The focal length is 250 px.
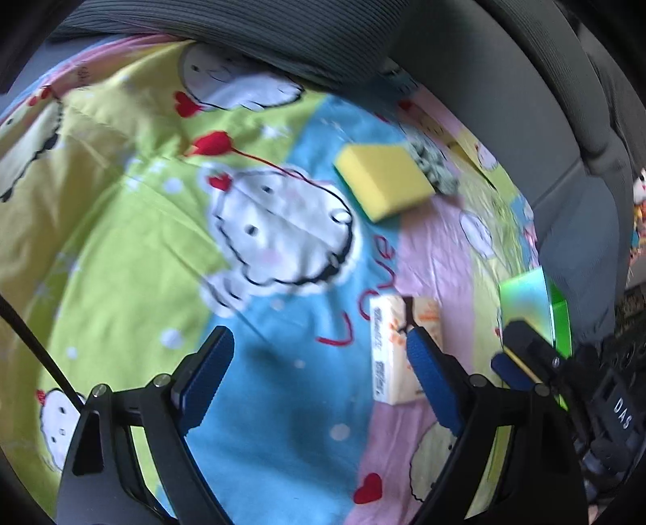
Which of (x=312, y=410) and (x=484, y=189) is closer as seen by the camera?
(x=312, y=410)

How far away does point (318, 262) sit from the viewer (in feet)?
0.54

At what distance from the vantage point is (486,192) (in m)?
0.39

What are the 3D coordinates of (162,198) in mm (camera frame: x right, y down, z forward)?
(-102, -41, 130)

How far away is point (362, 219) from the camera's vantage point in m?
0.20

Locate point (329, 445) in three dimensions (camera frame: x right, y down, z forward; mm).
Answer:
(4, 110, 122)

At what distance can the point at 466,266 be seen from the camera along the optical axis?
0.834 feet

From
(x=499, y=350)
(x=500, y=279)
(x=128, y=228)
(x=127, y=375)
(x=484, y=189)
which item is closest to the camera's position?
(x=127, y=375)

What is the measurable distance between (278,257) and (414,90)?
0.43 metres

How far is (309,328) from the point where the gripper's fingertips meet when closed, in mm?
18

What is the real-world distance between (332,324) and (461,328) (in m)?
0.14

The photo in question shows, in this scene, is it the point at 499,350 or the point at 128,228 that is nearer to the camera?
the point at 128,228

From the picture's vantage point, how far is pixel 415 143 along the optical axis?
0.25 m

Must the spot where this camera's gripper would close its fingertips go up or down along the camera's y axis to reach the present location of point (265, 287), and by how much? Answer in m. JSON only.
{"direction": "up", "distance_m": 0.021}

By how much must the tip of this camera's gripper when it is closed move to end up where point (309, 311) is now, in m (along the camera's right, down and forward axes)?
(-0.008, -0.006, 0.020)

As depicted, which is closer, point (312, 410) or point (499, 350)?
point (312, 410)

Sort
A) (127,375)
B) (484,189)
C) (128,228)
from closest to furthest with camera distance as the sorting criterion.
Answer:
(127,375), (128,228), (484,189)

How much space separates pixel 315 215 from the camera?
18.1 centimetres

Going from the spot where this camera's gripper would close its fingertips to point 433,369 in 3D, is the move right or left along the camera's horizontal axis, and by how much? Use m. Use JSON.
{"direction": "right", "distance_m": 0.043}

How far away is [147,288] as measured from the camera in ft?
0.37

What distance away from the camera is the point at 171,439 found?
43 mm

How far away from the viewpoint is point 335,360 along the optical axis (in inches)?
5.77

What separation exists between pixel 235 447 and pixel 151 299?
0.09 meters

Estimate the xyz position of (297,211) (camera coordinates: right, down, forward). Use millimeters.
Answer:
(-18, -37, 175)

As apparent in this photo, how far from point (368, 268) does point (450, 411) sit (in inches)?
5.00

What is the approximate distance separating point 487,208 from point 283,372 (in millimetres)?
423

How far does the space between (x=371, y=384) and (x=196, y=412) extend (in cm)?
11.7
